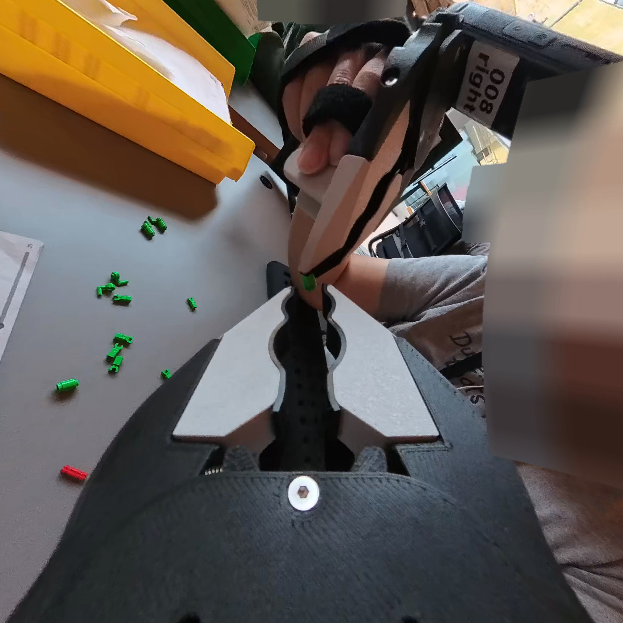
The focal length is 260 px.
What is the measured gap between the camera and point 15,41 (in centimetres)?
24.9

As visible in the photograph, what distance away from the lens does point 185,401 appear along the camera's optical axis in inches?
2.85

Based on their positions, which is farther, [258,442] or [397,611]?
[258,442]

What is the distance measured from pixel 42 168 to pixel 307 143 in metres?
0.289

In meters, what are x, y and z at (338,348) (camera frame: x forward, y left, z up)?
(0.099, -0.010, -0.014)

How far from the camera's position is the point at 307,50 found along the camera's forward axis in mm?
157

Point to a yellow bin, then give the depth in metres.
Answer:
(135, 94), 0.306 metres

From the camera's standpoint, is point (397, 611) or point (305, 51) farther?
point (305, 51)

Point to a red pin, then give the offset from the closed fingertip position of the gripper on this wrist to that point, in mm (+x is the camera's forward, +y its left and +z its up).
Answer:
(73, 472), offset (27, 163, -125)

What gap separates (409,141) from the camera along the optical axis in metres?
0.163

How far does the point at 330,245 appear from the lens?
14.3cm

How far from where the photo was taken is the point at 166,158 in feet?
1.261

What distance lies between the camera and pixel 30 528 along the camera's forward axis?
0.160m

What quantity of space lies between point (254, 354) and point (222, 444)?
0.031 m

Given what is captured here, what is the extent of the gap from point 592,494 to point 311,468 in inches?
10.91

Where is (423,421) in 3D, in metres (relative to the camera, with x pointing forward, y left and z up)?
(0.067, -0.029, -0.028)

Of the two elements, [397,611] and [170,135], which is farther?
[170,135]

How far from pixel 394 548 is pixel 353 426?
2.7 centimetres

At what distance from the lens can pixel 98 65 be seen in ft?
0.904
